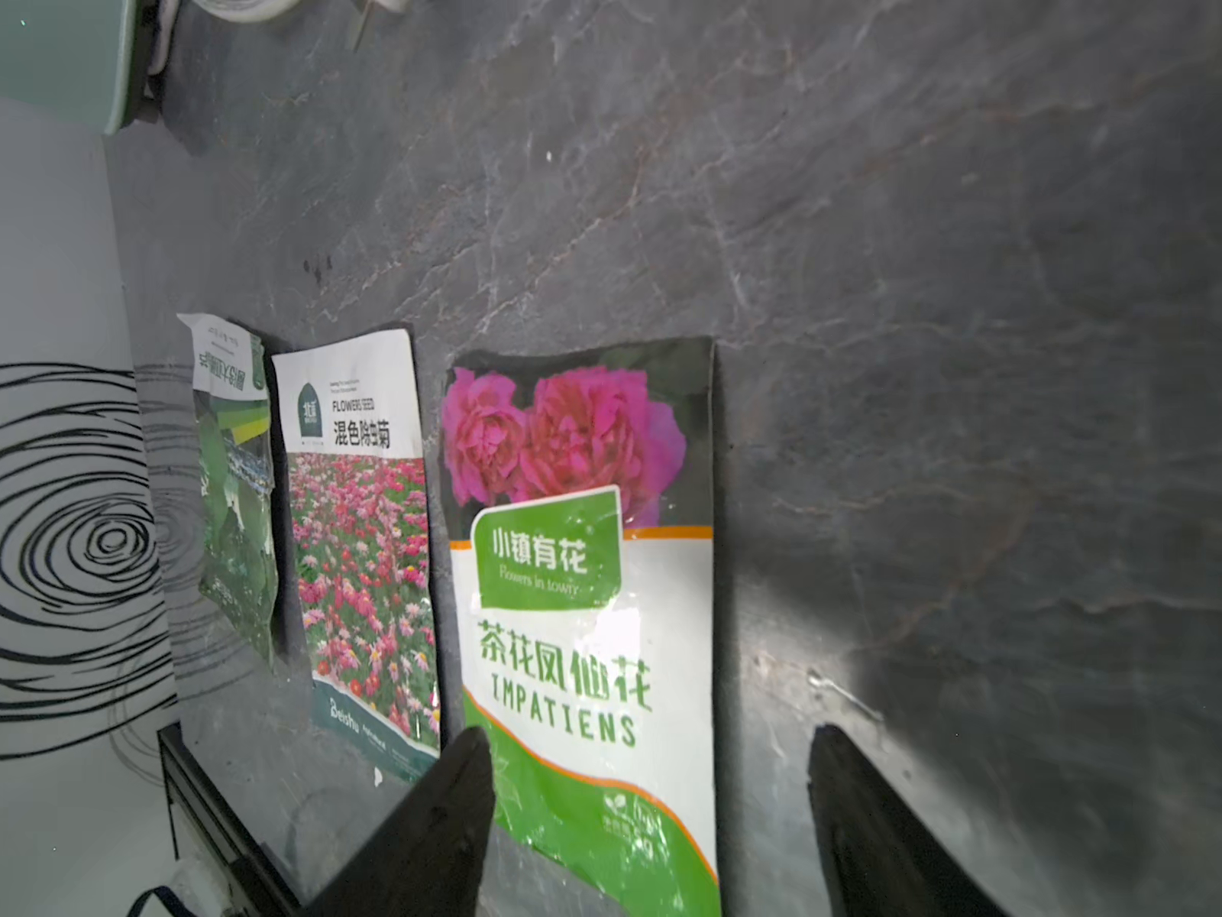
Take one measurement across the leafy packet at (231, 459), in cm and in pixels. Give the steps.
Real size: about 17.8 cm
Edge pixels: (220, 318), (246, 641)
Size in the image = sqrt((246 - 220)^2 + (641 - 318)^2) = 324 px
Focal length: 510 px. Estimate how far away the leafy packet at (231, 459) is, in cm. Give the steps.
Depth = focal length * real size / size in the image = 510 * 17.8 / 324 = 28.0 cm
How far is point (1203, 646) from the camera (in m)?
0.075
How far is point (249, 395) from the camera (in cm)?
26.6
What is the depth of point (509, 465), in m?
0.151
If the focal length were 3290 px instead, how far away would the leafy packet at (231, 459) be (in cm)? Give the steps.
Depth = focal length * real size / size in the image = 3290 * 17.8 / 324 = 180.7 cm
